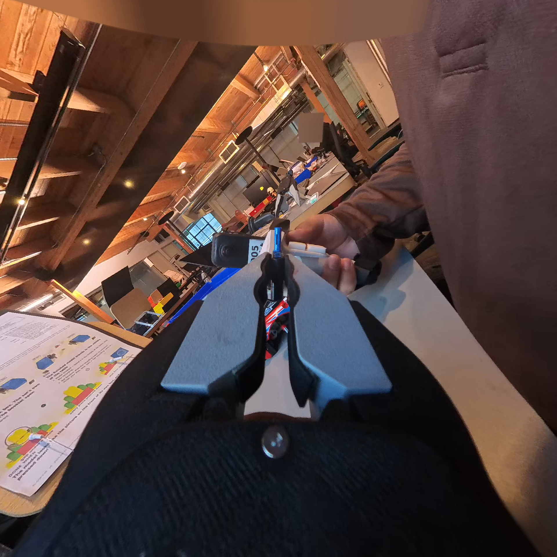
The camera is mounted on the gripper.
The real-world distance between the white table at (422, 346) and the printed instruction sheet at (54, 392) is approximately 617 mm.
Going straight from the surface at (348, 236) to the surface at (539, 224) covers 197 mm.
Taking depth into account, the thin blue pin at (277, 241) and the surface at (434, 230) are 142 mm apart.
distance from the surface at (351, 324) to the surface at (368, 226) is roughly 237 mm
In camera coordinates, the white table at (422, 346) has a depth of 197 mm.
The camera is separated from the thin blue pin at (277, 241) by 143 mm.
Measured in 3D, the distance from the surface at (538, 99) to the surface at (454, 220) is 84 mm.
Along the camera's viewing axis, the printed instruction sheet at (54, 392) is 441 mm out.
